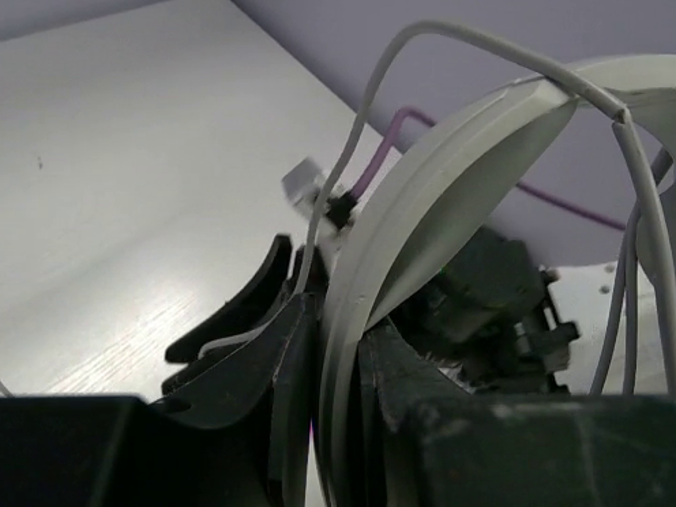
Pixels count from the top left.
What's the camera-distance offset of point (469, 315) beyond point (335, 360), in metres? 0.197
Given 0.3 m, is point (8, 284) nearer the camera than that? Nope
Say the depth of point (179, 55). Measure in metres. 0.795
